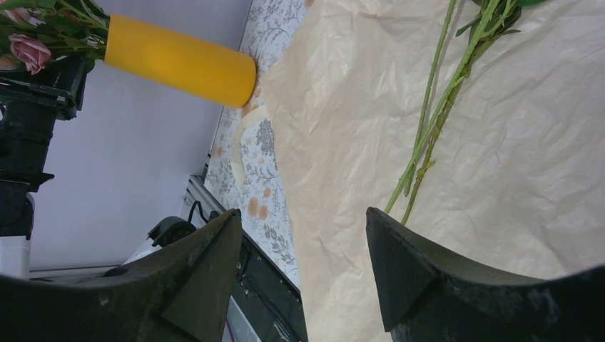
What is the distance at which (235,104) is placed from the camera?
2.225 ft

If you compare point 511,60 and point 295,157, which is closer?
point 511,60

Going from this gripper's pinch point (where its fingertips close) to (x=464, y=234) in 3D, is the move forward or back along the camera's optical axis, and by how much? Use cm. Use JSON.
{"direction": "forward", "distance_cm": 15.4}

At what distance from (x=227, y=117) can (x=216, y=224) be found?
2.237 ft

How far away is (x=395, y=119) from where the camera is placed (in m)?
0.380

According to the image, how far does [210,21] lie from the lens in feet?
2.480

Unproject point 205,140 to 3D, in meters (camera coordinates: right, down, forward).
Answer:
(-0.287, -0.098, 0.889)

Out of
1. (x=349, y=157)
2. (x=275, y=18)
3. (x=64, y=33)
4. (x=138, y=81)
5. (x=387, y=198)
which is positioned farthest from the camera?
(x=138, y=81)

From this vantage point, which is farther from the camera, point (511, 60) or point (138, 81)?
point (138, 81)

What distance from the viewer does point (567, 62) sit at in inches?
10.12

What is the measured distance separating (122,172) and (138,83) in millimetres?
232

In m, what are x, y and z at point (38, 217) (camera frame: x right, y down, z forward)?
(-0.632, 0.102, 0.720)

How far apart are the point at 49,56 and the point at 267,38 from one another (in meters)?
0.378

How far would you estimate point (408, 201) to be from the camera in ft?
1.166

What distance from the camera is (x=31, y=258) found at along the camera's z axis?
74.4 cm

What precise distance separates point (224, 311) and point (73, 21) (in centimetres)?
57.2

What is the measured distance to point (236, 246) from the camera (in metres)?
0.133

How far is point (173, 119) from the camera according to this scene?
81.8 centimetres

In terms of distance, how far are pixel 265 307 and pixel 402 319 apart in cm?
49.4

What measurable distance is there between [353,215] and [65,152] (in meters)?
0.692

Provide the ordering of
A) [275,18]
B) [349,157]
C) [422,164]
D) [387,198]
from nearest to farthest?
[422,164] → [387,198] → [349,157] → [275,18]

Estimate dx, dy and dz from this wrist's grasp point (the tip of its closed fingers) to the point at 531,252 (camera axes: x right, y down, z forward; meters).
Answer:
(0.193, 0.048, 0.111)

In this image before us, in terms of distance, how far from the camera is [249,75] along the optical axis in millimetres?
648

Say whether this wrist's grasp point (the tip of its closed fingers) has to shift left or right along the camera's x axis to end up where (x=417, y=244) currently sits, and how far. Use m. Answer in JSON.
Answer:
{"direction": "right", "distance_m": 0.035}

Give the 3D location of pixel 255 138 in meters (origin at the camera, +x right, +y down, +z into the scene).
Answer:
(-0.104, -0.074, 0.640)

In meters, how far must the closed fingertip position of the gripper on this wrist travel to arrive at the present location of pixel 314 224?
0.324

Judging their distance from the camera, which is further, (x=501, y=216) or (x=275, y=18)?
(x=275, y=18)
